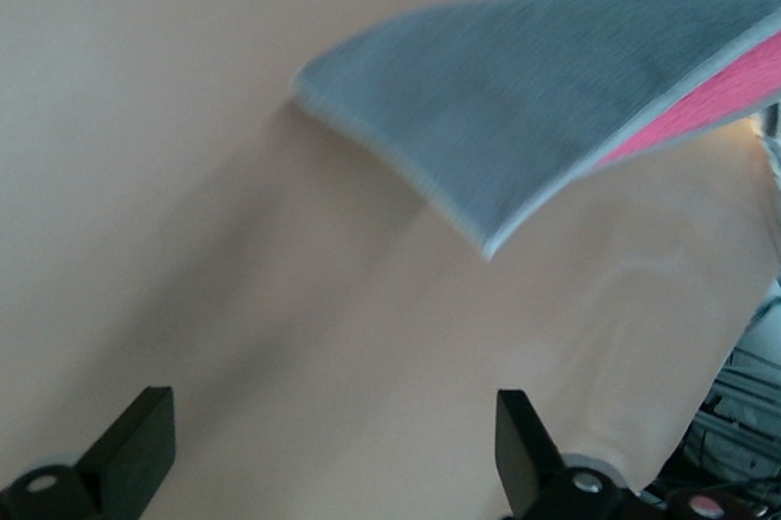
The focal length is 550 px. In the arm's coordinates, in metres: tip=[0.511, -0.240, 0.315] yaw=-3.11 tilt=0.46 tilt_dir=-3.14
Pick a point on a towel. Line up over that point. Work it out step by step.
Towel: at (494, 100)
Spot straight below the gripper: (186, 239)
Gap right in the image ≈ 0.137 m
Gap up in the image ≈ 0.098 m
Image right, in the arm's axes = (cos(yaw), sin(yaw)) = (cos(-3.11), sin(-3.11)) = (-1.000, -0.032)
Image up, in the arm's axes = (-sin(yaw), cos(yaw)) = (0.032, -1.000)
Move = gap right × image right + gap up × image up = 0.137 × (-1.000, -0.032) + 0.098 × (0.032, -1.000) = (-0.134, -0.102) m
New position = tip + move = (0.511, -0.240) + (-0.134, -0.102) = (0.377, -0.342) m
Distance to move = √((-0.134)² + (-0.102)²) = 0.168 m
Lined up before the move (within 0.02 m)? 0.168 ≥ 0.02, so no
